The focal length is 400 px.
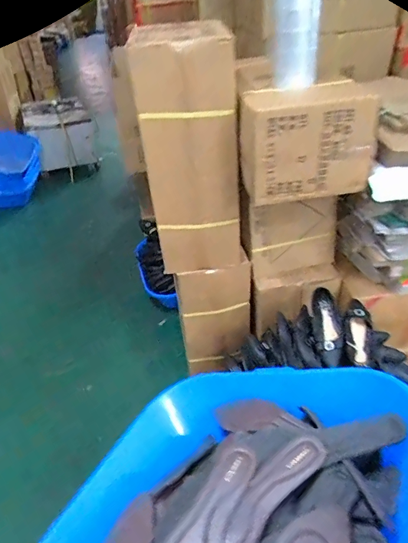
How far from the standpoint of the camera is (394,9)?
6.654 feet

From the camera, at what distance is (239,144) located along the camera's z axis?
110.7cm

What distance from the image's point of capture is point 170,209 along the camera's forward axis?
120.8 centimetres

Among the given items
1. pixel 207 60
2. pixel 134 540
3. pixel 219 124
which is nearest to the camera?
pixel 134 540

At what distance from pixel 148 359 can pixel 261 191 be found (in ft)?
3.840

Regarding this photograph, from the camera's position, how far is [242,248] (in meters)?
1.357

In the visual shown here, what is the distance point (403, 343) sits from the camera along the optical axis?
5.045 ft

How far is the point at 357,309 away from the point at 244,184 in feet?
1.597

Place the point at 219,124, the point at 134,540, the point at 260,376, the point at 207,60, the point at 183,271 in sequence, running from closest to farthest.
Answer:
1. the point at 134,540
2. the point at 260,376
3. the point at 207,60
4. the point at 219,124
5. the point at 183,271

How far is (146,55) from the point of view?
3.139 ft

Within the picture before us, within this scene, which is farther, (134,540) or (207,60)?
(207,60)

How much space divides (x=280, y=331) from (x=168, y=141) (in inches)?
25.74

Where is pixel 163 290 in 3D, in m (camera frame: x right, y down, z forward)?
(-0.206, 0.095, 2.017)

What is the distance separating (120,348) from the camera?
6.610 feet

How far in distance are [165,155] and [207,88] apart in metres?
0.212

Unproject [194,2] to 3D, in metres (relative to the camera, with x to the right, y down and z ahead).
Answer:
(-0.050, -1.396, 2.048)

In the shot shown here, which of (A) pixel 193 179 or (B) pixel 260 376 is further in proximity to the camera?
(A) pixel 193 179

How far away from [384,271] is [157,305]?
1.105 metres

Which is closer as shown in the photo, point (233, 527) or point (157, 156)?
point (233, 527)

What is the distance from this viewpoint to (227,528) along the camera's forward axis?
0.503m

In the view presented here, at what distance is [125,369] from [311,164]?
1.388 m

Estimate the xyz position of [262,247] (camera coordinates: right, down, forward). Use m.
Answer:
(0.204, -0.084, 1.388)

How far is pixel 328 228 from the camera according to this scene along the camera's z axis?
143.9 centimetres
